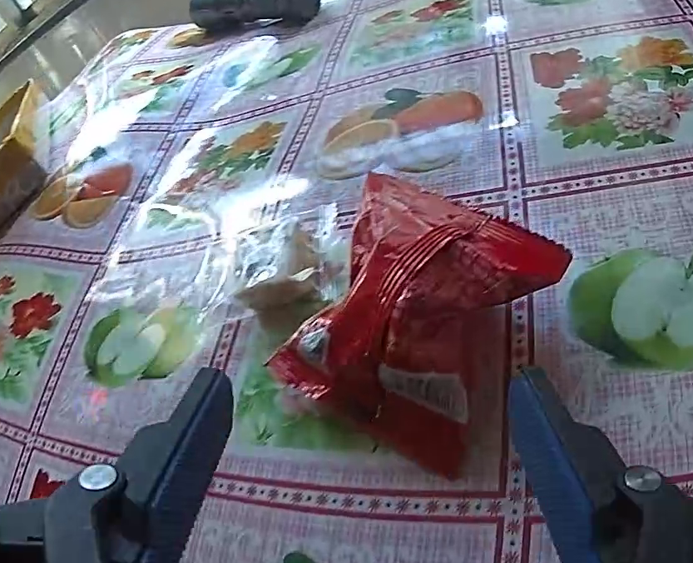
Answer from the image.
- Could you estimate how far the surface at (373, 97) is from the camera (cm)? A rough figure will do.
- 29 centimeters.
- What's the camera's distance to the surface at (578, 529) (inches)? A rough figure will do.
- 3 inches.
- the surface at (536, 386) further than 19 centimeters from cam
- No.
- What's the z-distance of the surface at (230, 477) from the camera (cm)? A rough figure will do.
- 17 centimeters.
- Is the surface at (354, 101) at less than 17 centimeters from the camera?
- No.
